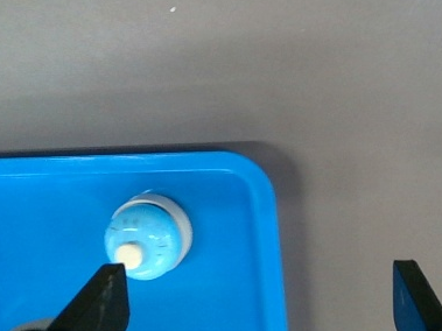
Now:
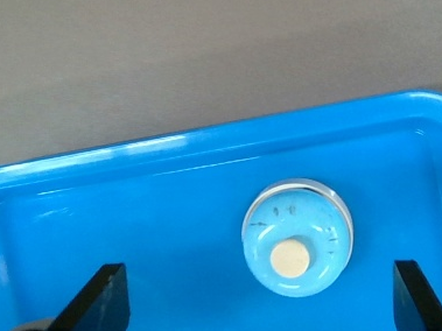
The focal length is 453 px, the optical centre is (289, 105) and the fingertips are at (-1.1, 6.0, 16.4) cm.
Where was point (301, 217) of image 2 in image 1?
[141, 229]
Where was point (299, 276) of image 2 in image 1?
[136, 268]
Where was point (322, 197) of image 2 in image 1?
[163, 213]
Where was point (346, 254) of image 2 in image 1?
[175, 255]
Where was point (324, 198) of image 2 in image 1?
[165, 214]
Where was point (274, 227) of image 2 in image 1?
[121, 233]
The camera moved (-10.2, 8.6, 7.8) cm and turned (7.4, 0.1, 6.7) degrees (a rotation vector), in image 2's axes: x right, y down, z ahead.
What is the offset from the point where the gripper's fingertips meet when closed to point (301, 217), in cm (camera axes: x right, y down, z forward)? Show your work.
Match in image 1: (141, 229)
Lens distortion: small
Without the rotation = (141, 229) rotated by (-7.4, -0.1, -6.7) degrees = (153, 312)
Disparity in x = 153 - 301 = -148 px
Pixels from centre = 153 - 289 = -136 px
Depth = (focal length × move right - pixels from centre × move ahead) / disparity = (453 × (-10.2) - (-136) × 7.8) / (-148) = (-4620.6 - (-1060.8)) / (-148) = -3559.8 / (-148) = 24.1 cm
Right of the camera = (x - centre x) × depth / focal length = (301 - 289) × 24.1 / 453 = 0.6 cm
Down from the camera = (y - centre y) × depth / focal length = (217 - 105) × 24.1 / 453 = 6.0 cm
Offset = (right, down, depth) - fingertips = (0.6, 6.0, 24.1) - (-1.1, 6.0, 16.4) = (1.7, 0.0, 7.7) cm
If I closed now, would that point be between the fingertips? no
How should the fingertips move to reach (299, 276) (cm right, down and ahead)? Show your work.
Match in image 1: (136, 268)
Lens distortion: small
Without the rotation = (136, 268) rotated by (-7.4, -0.1, -6.7) degrees = (151, 356)
Disparity in x = 151 - 299 = -148 px
Pixels from centre = 151 - 289 = -138 px
Depth = (focal length × move right - pixels from centre × move ahead) / disparity = (453 × (-10.2) - (-138) × 7.8) / (-148) = (-4620.6 - (-1076.4)) / (-148) = -3544.2 / (-148) = 23.9 cm
Right of the camera = (x - centre x) × depth / focal length = (299 - 289) × 23.9 / 453 = 0.5 cm
Down from the camera = (y - centre y) × depth / focal length = (276 - 105) × 23.9 / 453 = 9.0 cm
Offset = (right, down, depth) - fingertips = (0.5, 9.0, 23.9) - (-1.1, 6.0, 16.4) = (1.6, 3.0, 7.5) cm
If I closed now, would that point be between the fingertips? no
